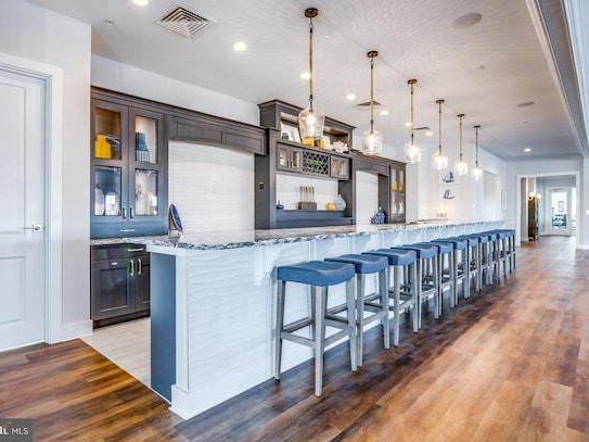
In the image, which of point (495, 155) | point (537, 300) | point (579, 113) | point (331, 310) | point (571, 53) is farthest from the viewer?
point (495, 155)

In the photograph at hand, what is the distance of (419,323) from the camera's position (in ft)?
11.1

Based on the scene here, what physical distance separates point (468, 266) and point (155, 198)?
3929mm

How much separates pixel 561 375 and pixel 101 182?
4198 millimetres

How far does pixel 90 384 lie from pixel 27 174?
1884 millimetres

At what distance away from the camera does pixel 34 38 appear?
3106 mm

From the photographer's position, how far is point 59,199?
10.5 ft

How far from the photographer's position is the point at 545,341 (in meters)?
3.02

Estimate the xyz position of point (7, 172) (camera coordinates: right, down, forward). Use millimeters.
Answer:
(-2345, -399, 3042)

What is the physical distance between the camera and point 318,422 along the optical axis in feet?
6.23

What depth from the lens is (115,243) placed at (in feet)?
11.7

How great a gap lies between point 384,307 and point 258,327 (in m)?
1.13

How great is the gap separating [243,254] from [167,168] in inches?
88.0

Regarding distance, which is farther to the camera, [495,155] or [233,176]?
[495,155]

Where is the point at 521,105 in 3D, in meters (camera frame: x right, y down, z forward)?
(3.63, -1.84, 5.63)

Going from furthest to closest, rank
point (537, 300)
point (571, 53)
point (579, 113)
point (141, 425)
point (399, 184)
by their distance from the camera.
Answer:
point (399, 184) > point (579, 113) > point (537, 300) > point (571, 53) > point (141, 425)

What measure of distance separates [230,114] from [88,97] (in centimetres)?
216

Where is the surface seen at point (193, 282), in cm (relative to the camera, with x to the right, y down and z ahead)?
(-57, 35, 207)

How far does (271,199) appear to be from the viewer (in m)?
5.29

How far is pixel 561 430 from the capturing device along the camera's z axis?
1.79 meters

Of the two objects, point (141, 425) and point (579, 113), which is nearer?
point (141, 425)

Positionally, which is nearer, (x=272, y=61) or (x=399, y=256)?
(x=399, y=256)

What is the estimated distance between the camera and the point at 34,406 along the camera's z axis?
2119 millimetres
